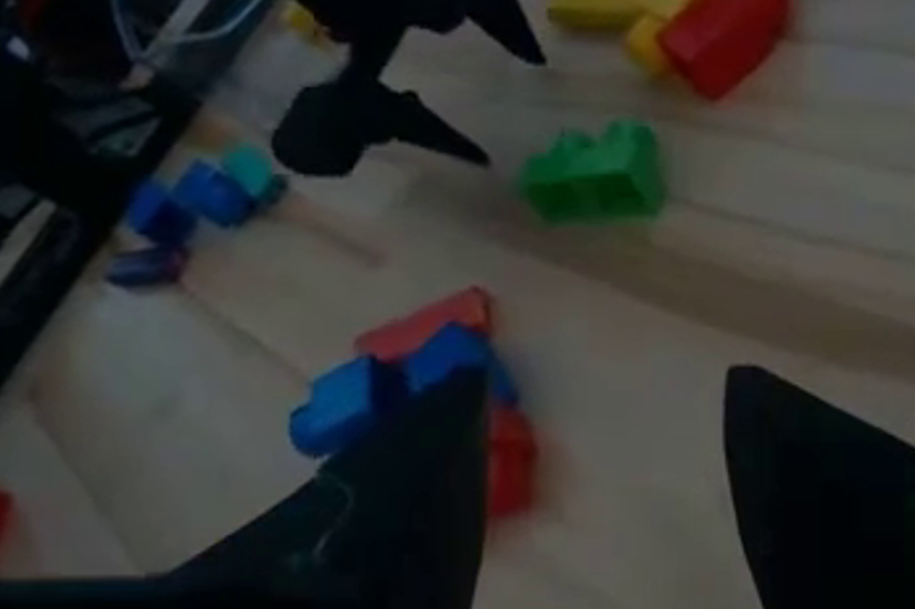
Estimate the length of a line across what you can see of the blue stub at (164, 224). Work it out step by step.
True size ≈ 5.2 cm
Edge pixels: (135, 195), (183, 244)
Size in pixels = √((183 - 135)² + (244 - 195)²) = 69 px
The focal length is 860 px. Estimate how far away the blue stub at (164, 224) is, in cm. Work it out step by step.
Distance = focal length × true size / size in pixels = 860 × 5.2 / 69 = 64.8 cm
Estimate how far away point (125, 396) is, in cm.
57.2
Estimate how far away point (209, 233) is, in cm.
61.4
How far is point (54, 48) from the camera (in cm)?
78.5
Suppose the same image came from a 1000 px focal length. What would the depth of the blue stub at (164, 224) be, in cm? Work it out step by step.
Distance = focal length × true size / size in pixels = 1000 × 5.2 / 69 = 75.4 cm
